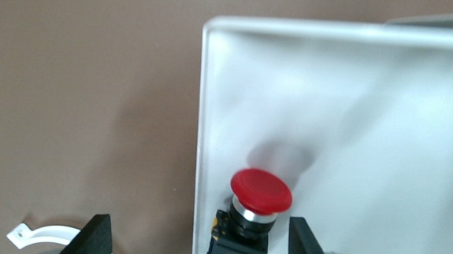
Judging from the image, the red-capped button @ column 261, row 191 is about 38 millimetres long.
